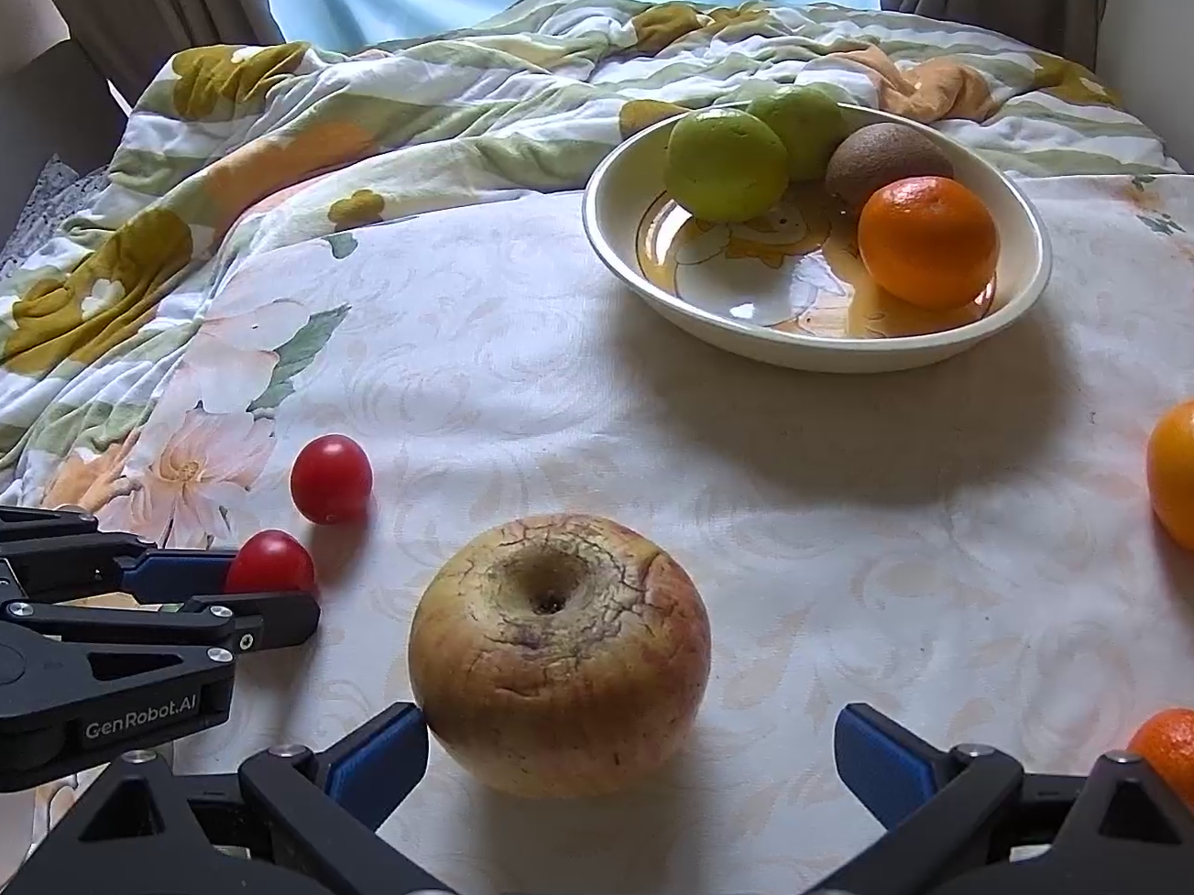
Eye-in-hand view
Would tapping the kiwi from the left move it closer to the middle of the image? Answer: No
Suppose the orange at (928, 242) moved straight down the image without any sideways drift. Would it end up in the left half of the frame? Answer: No
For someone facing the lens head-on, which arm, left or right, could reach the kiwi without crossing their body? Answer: Left
